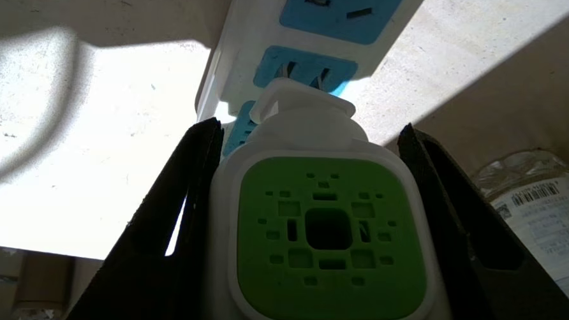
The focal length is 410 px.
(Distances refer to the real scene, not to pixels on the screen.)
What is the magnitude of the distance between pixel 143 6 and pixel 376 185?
10.8cm

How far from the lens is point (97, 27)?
0.484 ft

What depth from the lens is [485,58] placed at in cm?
19.3

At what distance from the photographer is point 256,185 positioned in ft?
0.28

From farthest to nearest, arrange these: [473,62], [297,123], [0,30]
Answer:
[473,62], [0,30], [297,123]

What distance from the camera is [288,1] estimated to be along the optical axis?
12.6 centimetres

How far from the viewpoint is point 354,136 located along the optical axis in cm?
10.3

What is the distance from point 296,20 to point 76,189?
16.4 centimetres

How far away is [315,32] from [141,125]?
0.10m

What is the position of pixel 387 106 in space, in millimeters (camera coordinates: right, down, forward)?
(53, -27, 211)

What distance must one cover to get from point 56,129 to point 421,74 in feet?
0.57

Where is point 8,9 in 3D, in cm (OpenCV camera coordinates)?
(-9.6, -5.2, 13.7)

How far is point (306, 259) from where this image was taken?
7.9 cm

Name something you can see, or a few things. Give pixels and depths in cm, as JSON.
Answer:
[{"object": "repellent", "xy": [330, 239], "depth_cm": 8.8}]

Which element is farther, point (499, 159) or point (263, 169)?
point (499, 159)

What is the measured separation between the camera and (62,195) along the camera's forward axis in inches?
8.90

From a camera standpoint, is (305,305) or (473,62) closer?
(305,305)

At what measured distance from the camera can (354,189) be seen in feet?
0.29
